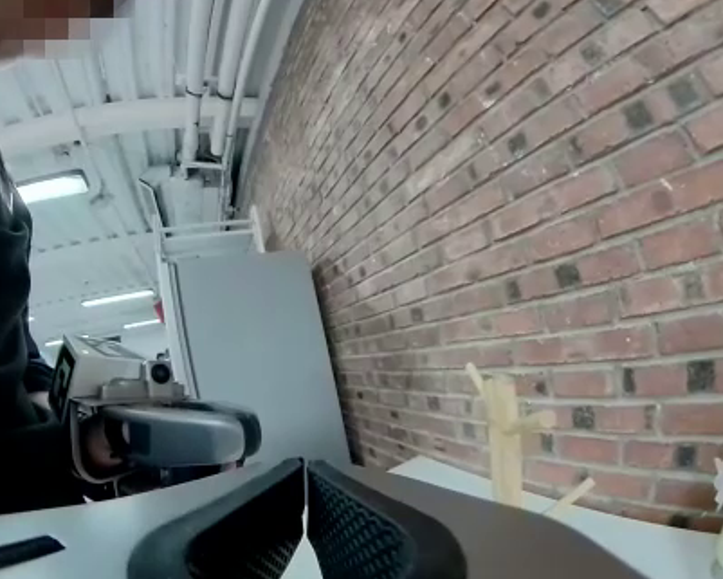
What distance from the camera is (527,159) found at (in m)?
0.443

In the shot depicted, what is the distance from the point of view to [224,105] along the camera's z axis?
1.295m

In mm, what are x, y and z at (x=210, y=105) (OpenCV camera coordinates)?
(-795, -1078, 1265)

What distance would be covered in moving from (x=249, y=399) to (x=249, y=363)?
0.122 m

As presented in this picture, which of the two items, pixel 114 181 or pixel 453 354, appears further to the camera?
pixel 114 181

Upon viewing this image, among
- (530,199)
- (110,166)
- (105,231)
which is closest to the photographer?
(530,199)

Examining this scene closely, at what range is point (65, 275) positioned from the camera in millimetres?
2441

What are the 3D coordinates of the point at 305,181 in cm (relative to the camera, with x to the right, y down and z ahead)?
(-22.8, -47.3, 114.0)

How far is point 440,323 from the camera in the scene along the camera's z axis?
0.647 meters

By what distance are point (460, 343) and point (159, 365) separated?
57.9 cm

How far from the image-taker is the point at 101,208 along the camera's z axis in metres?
1.517

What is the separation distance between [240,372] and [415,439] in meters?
0.589

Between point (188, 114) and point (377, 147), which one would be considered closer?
point (377, 147)

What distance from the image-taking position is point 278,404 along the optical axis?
842 mm

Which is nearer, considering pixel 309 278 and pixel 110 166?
pixel 309 278

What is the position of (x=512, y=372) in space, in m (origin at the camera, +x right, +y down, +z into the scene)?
(0.300, 0.152, 0.501)

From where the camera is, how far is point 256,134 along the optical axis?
163.7 cm

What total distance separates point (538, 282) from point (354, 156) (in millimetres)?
648

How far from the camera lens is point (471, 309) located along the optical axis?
0.576 metres

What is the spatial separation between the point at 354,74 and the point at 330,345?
99.1 centimetres

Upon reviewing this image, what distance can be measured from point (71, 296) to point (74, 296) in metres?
0.057

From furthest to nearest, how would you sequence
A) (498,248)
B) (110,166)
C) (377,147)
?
(110,166) → (377,147) → (498,248)

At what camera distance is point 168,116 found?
4.510ft
